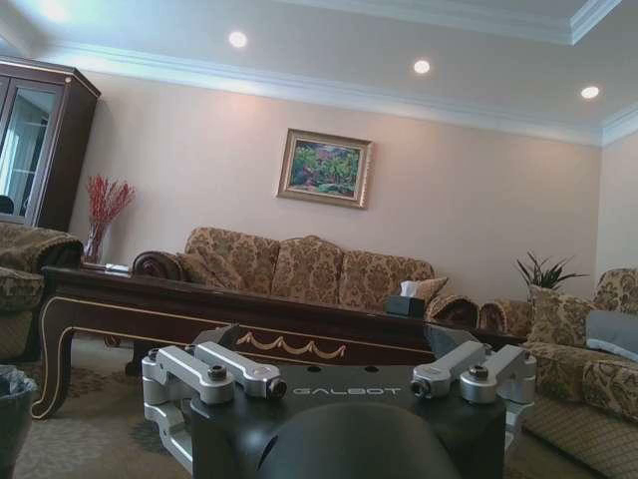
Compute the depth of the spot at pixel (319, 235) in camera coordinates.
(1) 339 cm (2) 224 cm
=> 1
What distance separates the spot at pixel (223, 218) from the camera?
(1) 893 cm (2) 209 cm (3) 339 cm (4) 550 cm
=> 3
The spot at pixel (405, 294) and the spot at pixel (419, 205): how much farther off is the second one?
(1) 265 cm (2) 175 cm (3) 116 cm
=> 2
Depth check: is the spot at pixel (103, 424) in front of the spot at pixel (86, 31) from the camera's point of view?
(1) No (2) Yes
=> 2
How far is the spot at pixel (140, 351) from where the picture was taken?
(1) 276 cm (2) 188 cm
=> 2
